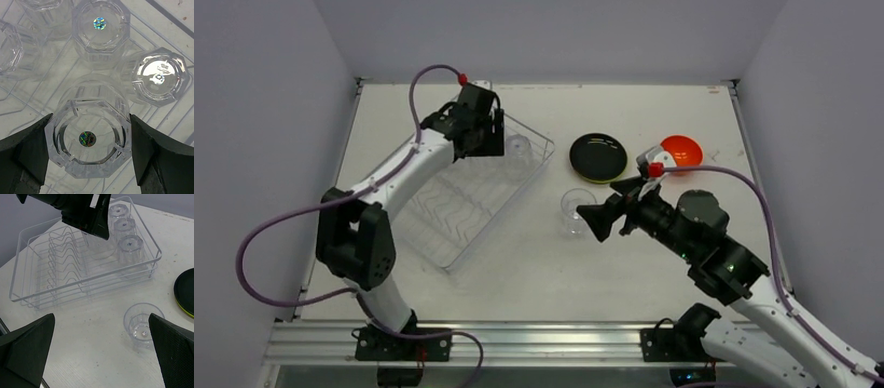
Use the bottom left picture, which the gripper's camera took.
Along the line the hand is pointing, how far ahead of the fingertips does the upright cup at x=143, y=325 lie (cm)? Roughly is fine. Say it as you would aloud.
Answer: Twelve centimetres.
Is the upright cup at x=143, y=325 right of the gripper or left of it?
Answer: Right.
